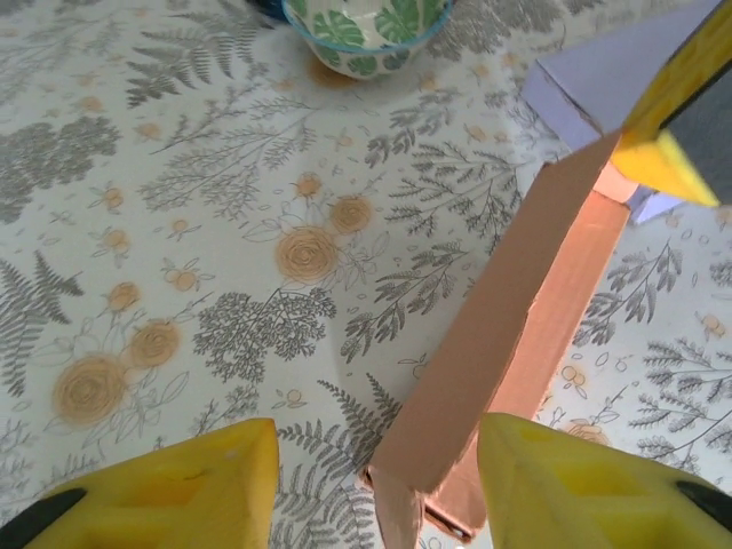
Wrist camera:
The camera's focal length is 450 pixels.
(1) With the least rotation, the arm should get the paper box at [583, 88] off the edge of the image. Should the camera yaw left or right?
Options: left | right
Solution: left
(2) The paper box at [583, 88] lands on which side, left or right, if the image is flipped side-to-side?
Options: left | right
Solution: left
